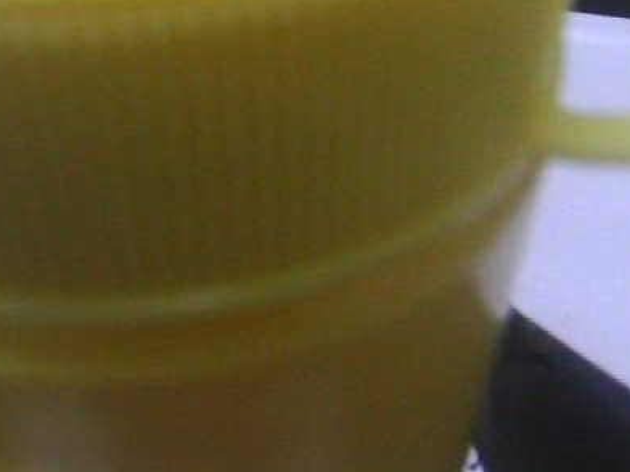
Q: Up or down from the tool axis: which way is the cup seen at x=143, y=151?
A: up
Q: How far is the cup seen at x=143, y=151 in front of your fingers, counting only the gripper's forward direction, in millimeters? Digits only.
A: 23
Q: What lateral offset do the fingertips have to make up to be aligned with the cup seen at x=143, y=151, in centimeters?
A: 1.4 to the left
